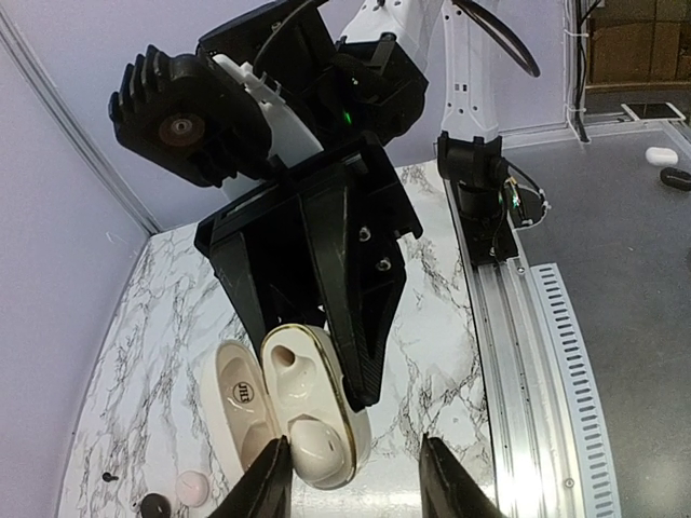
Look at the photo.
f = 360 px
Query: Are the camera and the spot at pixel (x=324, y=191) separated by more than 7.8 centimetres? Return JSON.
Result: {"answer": true}
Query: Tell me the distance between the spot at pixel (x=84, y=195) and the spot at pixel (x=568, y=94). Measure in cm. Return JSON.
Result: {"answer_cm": 103.6}
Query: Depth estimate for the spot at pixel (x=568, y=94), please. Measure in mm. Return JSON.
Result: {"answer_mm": 555}
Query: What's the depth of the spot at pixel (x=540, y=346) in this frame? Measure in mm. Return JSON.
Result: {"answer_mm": 380}
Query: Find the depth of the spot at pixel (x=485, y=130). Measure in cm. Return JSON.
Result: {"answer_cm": 39.1}
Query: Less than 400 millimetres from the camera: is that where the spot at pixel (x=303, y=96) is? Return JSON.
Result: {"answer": true}
